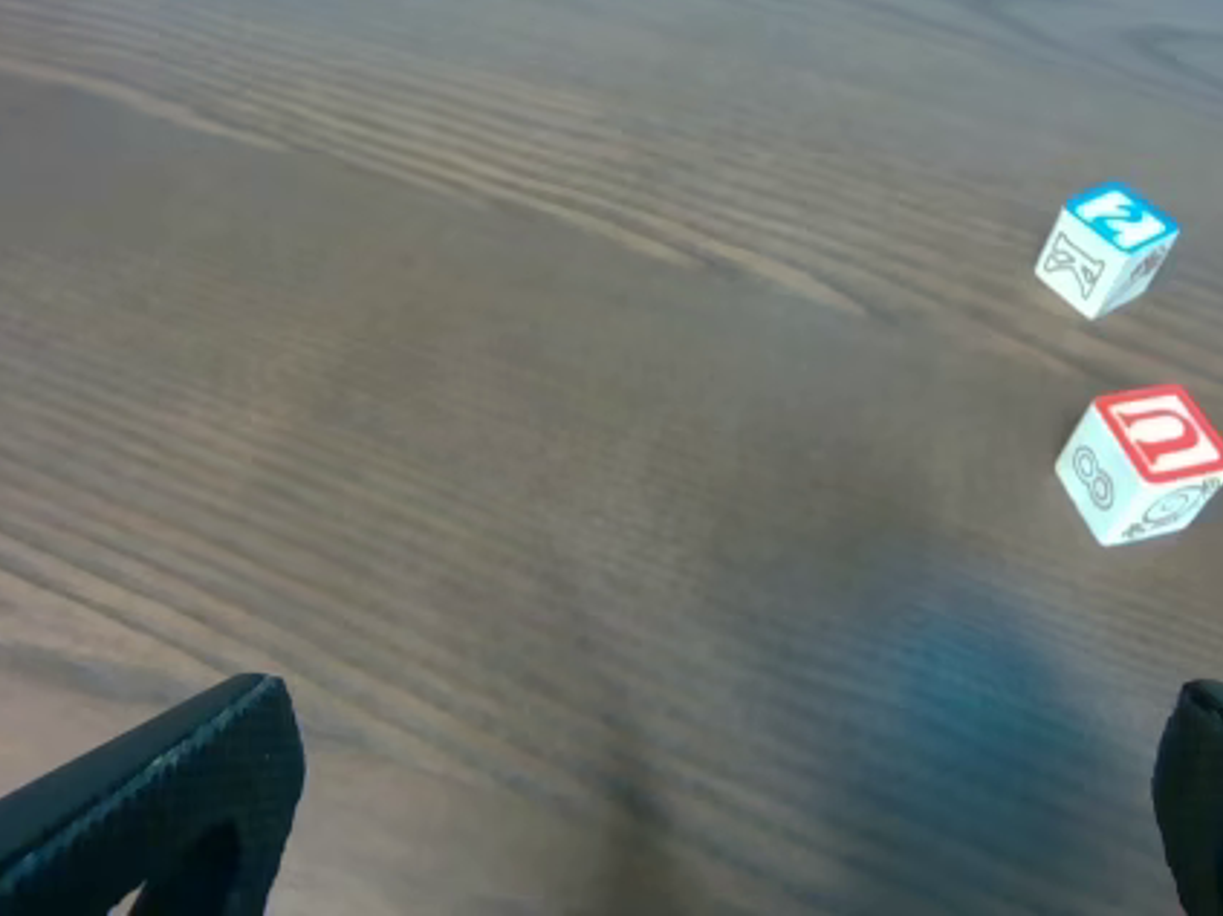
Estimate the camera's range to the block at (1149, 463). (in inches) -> Its depth is about 9.6 inches.
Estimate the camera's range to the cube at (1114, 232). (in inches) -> Its depth is about 12.1 inches.
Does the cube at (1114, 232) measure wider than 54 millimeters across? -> No
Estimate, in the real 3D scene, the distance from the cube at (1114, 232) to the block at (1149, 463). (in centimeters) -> Straight line: 9.7 centimeters.
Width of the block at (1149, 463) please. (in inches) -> I'd put it at 1.6 inches.
